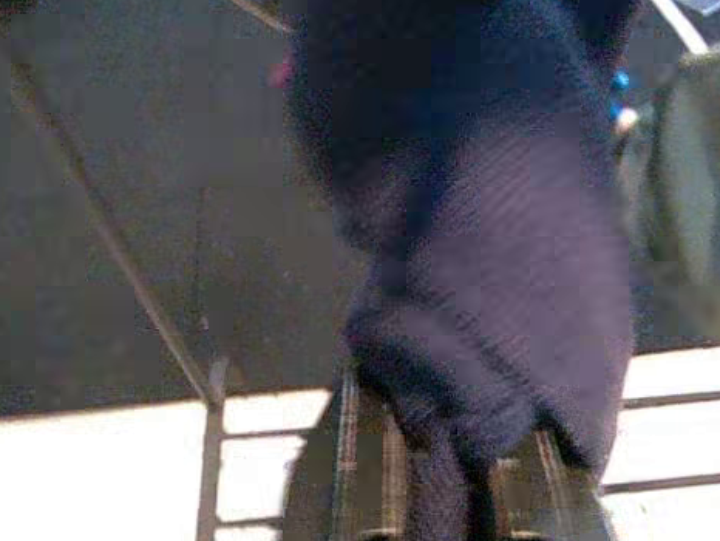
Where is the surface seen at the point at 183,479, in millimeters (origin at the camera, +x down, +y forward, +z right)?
(279, 848, -236)

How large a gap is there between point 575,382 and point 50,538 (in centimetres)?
91.7

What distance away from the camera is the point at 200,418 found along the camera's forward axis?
896 mm

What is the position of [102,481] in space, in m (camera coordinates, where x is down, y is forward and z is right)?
(0.283, 0.856, -0.346)

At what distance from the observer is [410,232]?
0.250ft

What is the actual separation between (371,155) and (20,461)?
957 mm

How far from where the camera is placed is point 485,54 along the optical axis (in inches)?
2.95

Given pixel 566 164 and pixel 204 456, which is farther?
pixel 204 456

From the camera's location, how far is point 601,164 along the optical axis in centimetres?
7.9

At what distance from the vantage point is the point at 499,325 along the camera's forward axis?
0.233 feet

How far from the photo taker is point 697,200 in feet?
0.802

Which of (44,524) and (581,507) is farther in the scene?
(44,524)

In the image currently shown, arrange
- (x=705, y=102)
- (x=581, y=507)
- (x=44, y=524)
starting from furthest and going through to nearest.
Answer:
(x=44, y=524) > (x=705, y=102) > (x=581, y=507)

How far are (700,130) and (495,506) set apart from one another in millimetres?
227

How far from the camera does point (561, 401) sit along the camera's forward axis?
0.073 m

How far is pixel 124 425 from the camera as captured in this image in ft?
2.928

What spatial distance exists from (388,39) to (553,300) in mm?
38

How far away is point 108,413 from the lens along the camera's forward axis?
904 millimetres

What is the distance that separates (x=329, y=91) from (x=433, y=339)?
37mm

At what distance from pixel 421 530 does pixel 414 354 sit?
18mm

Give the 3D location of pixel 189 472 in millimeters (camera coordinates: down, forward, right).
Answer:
(271, 853, -230)

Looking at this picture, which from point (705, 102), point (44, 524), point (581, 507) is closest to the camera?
point (581, 507)

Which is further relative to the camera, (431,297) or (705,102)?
(705,102)
